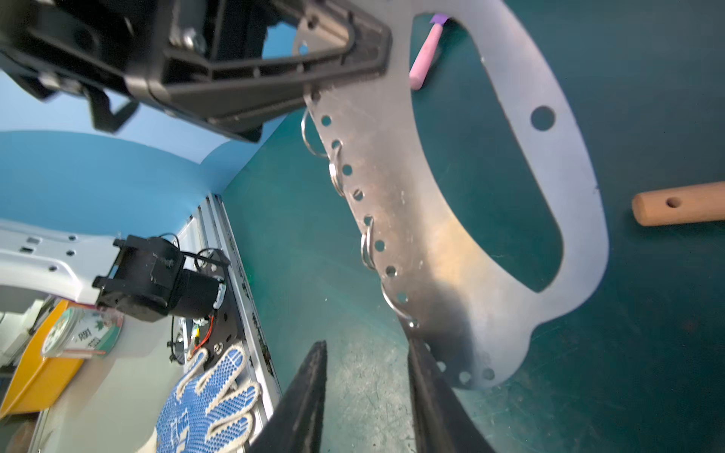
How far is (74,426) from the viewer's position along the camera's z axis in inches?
18.45

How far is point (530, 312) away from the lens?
0.090m

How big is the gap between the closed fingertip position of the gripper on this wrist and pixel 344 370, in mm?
193

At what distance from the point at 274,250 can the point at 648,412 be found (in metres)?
0.405

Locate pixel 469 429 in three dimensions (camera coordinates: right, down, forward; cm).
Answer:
(2.5, 5.0, 6.1)

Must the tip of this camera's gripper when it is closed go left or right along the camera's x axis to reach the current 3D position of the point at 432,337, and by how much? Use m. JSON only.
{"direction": "right", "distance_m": 0.026}

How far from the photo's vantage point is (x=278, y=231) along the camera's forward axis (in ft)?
1.381

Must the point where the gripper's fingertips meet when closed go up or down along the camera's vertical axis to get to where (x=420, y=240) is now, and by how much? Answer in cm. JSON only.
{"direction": "up", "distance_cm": 3.9}

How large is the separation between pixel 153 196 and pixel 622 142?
797 mm

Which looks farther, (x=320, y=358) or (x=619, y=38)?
(x=619, y=38)

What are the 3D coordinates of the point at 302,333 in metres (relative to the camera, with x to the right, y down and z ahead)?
(-0.075, 0.142, 0.304)

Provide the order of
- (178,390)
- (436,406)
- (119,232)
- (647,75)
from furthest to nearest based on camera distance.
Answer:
1. (119,232)
2. (178,390)
3. (647,75)
4. (436,406)

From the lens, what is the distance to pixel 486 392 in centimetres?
19.1

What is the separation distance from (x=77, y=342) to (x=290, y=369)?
1.657 ft

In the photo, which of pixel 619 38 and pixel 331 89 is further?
pixel 619 38

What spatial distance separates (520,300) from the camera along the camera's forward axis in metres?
0.090

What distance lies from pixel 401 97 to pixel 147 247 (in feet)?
1.262

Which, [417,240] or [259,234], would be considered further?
[259,234]

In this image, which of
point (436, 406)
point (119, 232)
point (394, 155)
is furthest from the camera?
point (119, 232)

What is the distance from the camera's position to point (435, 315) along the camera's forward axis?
3.69 inches

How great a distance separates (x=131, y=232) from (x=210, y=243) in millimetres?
241

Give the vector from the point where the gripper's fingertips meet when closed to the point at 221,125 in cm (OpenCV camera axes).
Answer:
(-6.0, -8.3, 1.4)

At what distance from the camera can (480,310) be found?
9.2 centimetres

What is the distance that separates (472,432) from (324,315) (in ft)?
0.847

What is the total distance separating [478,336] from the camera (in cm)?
9.3

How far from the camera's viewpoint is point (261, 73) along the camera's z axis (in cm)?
8.7

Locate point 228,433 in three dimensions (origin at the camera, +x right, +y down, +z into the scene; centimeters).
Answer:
(-15.2, 23.5, 28.1)
